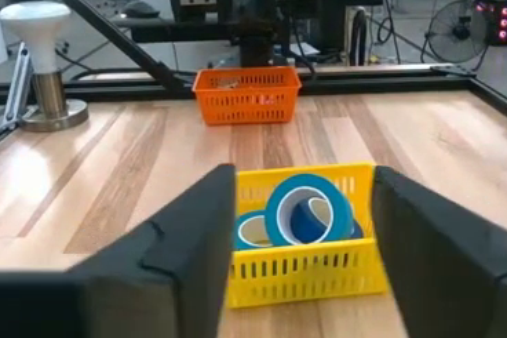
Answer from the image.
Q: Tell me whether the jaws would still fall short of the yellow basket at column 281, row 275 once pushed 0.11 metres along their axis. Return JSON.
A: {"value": true}
